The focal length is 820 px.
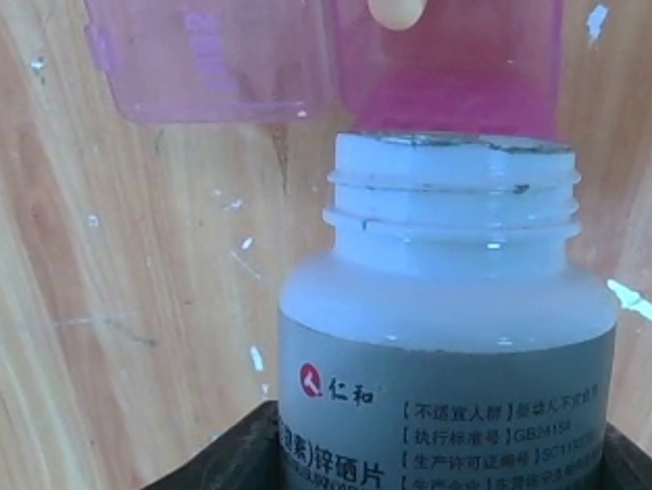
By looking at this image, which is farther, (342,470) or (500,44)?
(500,44)

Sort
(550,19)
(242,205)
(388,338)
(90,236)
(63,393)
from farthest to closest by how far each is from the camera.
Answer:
(63,393) > (90,236) > (242,205) > (550,19) > (388,338)

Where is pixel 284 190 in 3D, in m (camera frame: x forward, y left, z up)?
(0.190, 0.009, 0.012)

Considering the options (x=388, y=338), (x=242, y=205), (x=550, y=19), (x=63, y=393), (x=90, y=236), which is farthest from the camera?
(x=63, y=393)

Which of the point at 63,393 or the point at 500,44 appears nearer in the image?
the point at 500,44

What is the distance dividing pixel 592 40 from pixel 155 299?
13.0 cm

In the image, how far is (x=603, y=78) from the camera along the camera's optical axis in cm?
15.2

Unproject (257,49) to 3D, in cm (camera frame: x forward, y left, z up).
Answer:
(14.6, 1.1, 3.3)

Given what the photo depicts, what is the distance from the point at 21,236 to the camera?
0.224m

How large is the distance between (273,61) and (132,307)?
0.104 m

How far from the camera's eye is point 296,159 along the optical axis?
0.603ft

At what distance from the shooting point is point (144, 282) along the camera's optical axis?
22.0 centimetres

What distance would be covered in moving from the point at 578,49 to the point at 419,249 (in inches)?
2.66

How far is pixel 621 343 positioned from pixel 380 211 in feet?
0.337

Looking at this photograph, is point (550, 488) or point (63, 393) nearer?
point (550, 488)

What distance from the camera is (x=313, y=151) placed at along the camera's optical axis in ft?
0.596

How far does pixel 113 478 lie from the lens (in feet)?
0.914

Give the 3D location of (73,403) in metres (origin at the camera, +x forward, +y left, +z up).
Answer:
(0.261, 0.077, -0.049)

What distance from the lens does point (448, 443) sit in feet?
0.330

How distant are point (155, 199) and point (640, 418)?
0.131 meters

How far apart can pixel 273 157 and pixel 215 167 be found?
0.015 meters

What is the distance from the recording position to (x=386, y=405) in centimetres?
10.2

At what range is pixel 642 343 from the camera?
0.182 meters
